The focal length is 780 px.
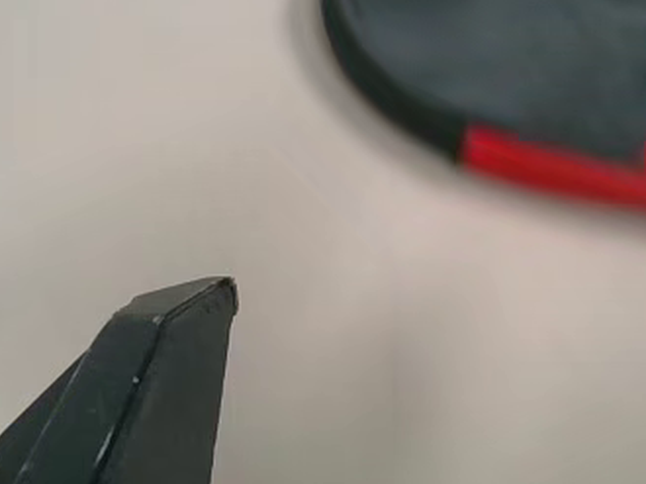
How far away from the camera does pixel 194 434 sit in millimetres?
82

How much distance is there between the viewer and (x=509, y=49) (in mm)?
255

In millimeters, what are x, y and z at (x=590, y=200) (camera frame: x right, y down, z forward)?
(79, -12, 223)

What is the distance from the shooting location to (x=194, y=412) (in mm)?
82

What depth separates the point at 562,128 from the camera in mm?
229

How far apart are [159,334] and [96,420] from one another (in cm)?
1.2

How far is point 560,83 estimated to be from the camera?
24.4cm

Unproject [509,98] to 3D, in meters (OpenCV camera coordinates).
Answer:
(0.059, -0.045, 0.238)

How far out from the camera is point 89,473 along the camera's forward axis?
6.2 centimetres

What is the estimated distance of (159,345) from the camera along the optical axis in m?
0.075

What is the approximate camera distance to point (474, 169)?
0.755 feet

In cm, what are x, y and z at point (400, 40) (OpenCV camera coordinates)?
(2.6, -6.7, 25.4)

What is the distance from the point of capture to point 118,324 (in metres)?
0.079
